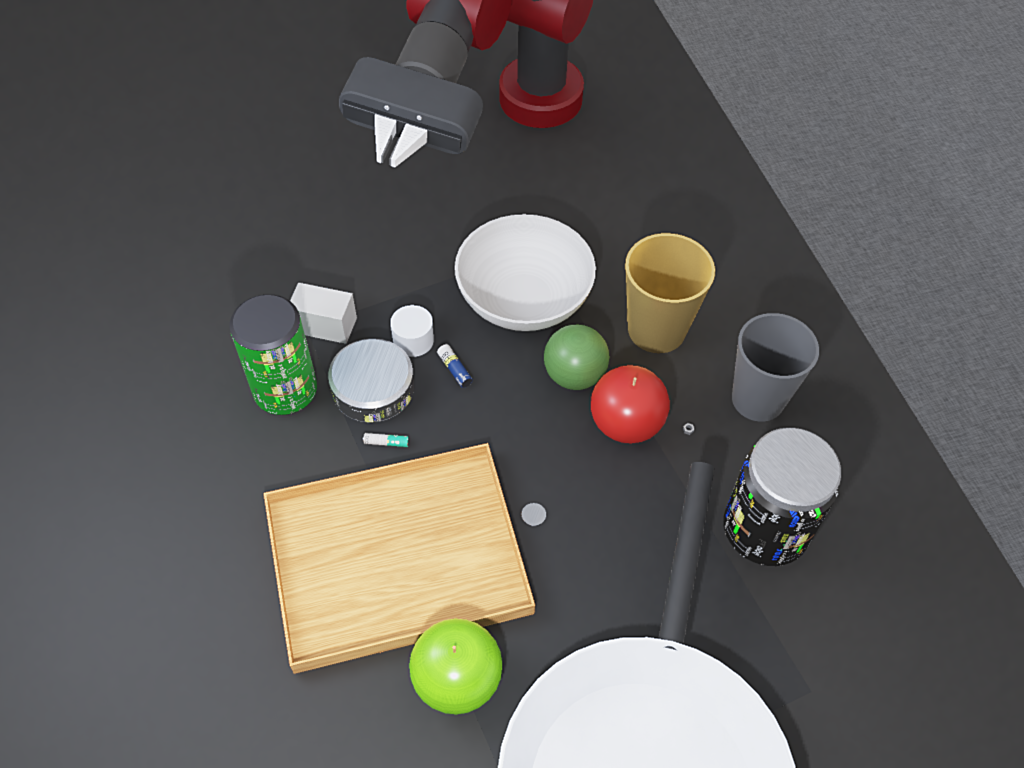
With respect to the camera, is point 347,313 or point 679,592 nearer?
point 679,592

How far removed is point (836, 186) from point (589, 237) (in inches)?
54.92

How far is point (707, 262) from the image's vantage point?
3.507ft

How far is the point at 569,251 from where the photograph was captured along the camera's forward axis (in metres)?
1.167

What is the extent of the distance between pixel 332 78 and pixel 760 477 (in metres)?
0.793

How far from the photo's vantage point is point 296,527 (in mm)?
1008

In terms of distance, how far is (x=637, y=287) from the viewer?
1.044 m

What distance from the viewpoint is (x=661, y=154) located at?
50.91 inches

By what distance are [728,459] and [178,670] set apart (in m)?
0.555

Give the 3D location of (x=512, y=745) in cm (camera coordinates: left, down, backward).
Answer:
(0.0, 29.5, -86.5)

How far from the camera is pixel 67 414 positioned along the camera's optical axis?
42.43 inches

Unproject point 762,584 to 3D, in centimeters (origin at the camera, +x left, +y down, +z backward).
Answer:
(-23.3, 18.7, -98.5)

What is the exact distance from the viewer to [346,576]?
98.1 cm

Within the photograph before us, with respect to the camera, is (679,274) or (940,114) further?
(940,114)

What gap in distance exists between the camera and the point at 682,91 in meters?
1.356

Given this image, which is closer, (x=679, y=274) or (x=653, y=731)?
(x=653, y=731)

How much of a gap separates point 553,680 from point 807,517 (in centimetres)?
25.7
